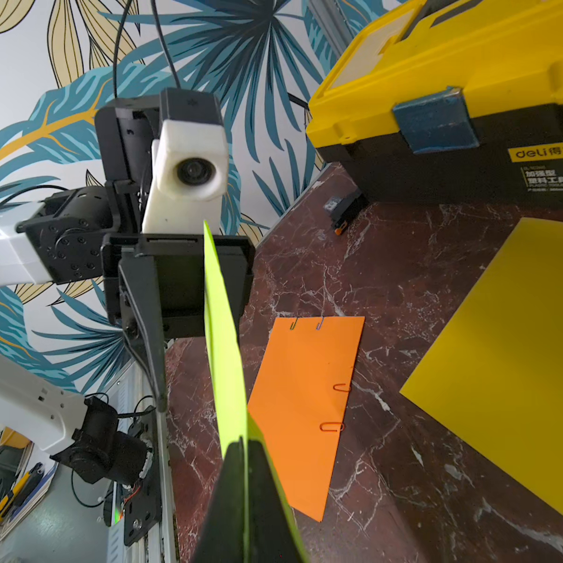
[request] How close are the fingertips to the orange document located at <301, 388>, distance-wise?
[reply] 324 millimetres
[request] Need the left-right offset of the yellow sheet located at <558, 372> wrt the fingertips.
[reply] right 243 millimetres
[request] What advance is still needed to bring the fingertips level with the yellow sheet located at <558, 372>?
[reply] 127 millimetres
